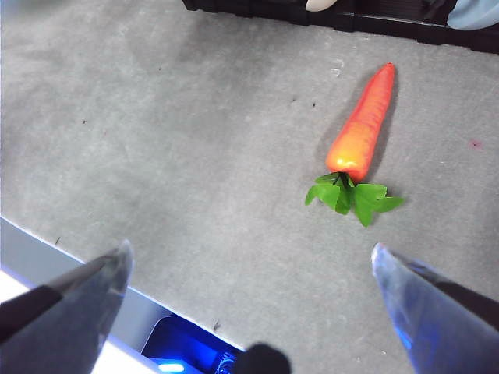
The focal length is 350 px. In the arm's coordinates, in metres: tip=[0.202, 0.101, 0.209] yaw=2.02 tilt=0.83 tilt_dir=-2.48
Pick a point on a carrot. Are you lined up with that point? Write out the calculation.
Carrot: pixel (362, 132)
Going straight down, the gripper lands at: (304, 309)
Offset right in the picture ~ 0.064 m
Offset up in the picture ~ 0.150 m
Picture right, in the arm's axes = (cos(yaw), sin(yaw)) = (cos(2.02), sin(2.02)) = (-0.434, 0.901)
Picture up, in the arm's axes = (-sin(yaw), cos(yaw)) = (-0.901, -0.434)
Move = offset right * picture right + offset up * picture up = 0.064 * (-0.434, 0.901) + 0.150 * (-0.901, -0.434) = (-0.163, -0.007) m
New position = tip + move = (0.202, 0.101) + (-0.163, -0.007) = (0.039, 0.094) m
Length of the move = sqrt((-0.163)**2 + (-0.007)**2) = 0.163 m
Lined up (within 0.02 m)? 0.163 >= 0.02, so no
